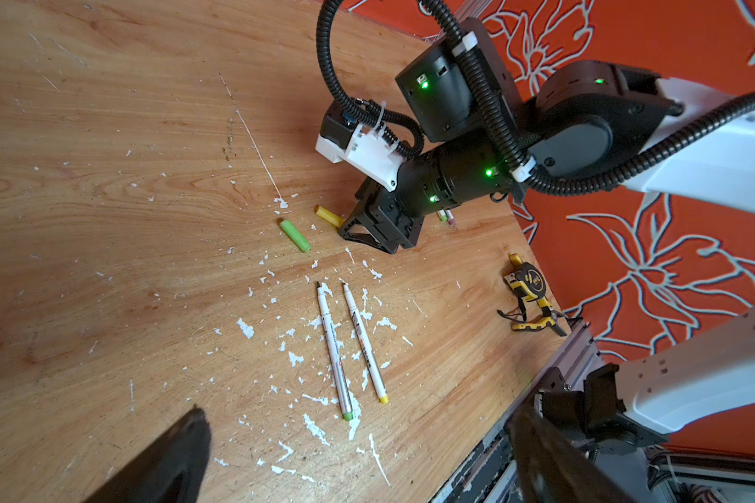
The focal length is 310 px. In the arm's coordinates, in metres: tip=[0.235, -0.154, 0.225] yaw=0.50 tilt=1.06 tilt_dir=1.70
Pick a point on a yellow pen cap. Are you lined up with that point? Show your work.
Yellow pen cap: at (329, 215)
Spot straight below the gripper: (213, 424)
Error right in the image ≈ 0.091 m
Error up in the image ≈ 0.215 m
Image right, in the arm's axes = (cos(yaw), sin(yaw)) = (cos(0.50), sin(0.50)) = (0.878, 0.479)
Image up, in the arm's axes = (-sin(yaw), cos(yaw)) = (-0.479, 0.878)
Move = error right × image right + error up × image up = 0.091 × (0.878, 0.479) + 0.215 × (-0.479, 0.878) = (-0.023, 0.232) m
Goal = tip + move = (0.235, -0.154) + (-0.023, 0.232) = (0.212, 0.078) m
Length of the move = √((-0.023)² + 0.232²) = 0.233 m
Lined up (within 0.02 m)? 0.233 ≥ 0.02, so no
